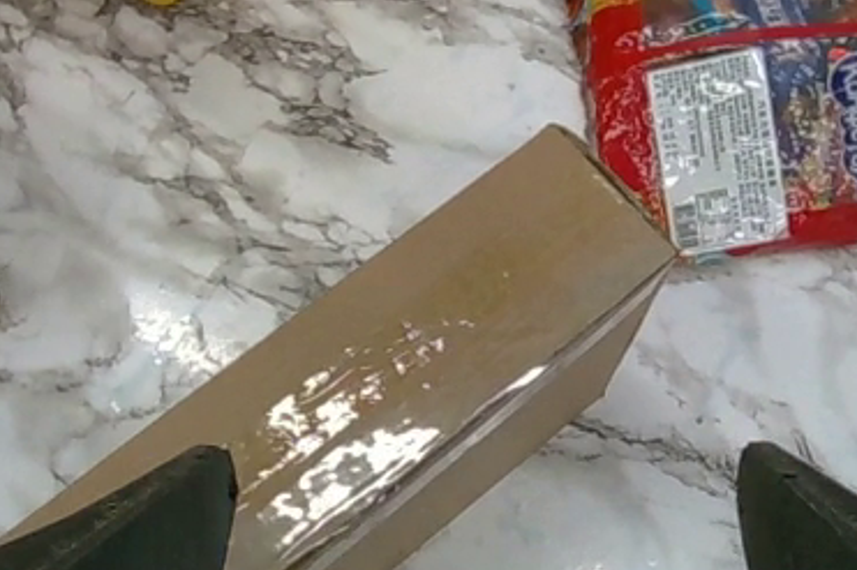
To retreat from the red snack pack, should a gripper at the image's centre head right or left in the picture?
Left
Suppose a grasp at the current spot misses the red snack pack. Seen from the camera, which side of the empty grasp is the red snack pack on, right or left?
Right
